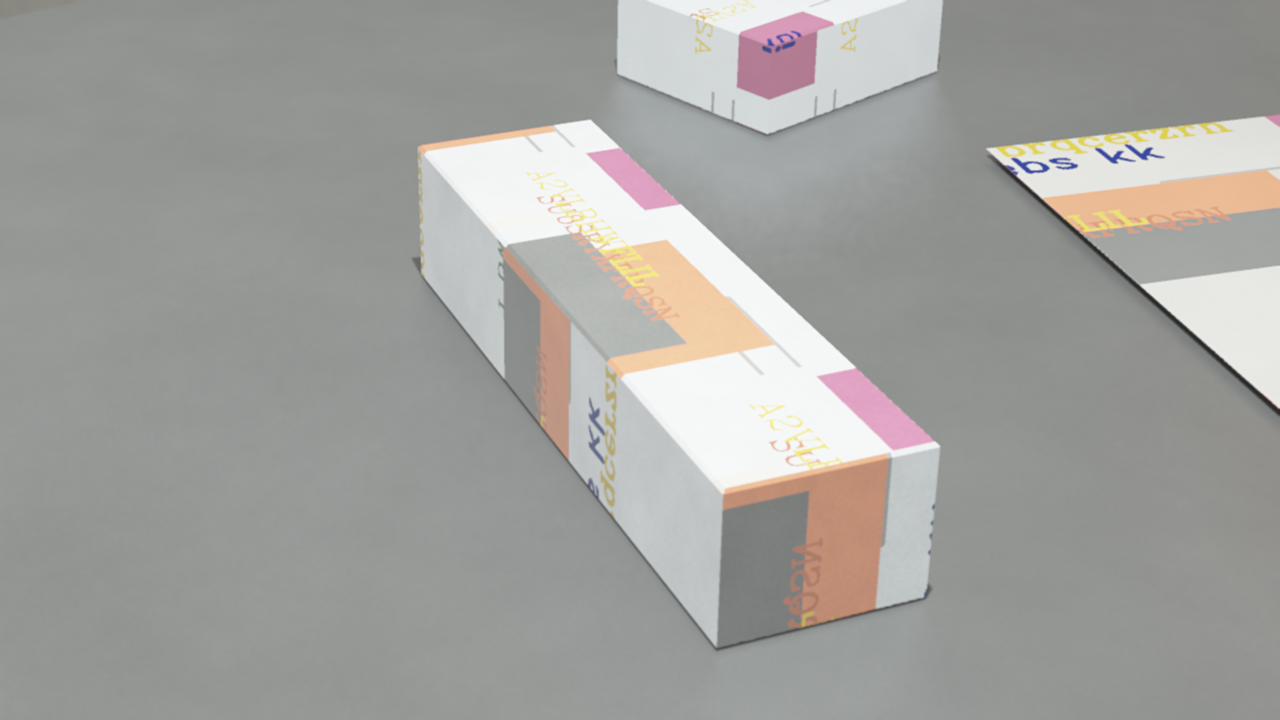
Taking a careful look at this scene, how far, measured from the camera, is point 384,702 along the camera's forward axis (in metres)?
0.435

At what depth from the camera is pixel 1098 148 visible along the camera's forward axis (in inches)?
26.39

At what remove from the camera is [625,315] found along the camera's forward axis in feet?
1.629

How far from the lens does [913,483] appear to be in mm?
453

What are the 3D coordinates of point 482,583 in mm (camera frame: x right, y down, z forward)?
(-32, 46, 471)

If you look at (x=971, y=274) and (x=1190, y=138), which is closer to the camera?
(x=971, y=274)

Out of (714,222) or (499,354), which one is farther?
(714,222)

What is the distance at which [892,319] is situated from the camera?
578 millimetres

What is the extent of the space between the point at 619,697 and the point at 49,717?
0.350 ft

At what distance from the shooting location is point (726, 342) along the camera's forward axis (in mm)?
486

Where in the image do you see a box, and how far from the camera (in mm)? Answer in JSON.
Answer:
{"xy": [678, 384], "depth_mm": 470}

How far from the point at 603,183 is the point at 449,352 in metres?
0.055

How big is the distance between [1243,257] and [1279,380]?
6.8 cm

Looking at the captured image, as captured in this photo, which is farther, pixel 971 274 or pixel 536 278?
pixel 971 274

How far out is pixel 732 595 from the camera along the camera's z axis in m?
0.447

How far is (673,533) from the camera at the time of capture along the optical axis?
462mm

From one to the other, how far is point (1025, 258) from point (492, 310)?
153 mm

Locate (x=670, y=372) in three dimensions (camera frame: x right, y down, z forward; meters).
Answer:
(0.006, 0.003, 0.474)
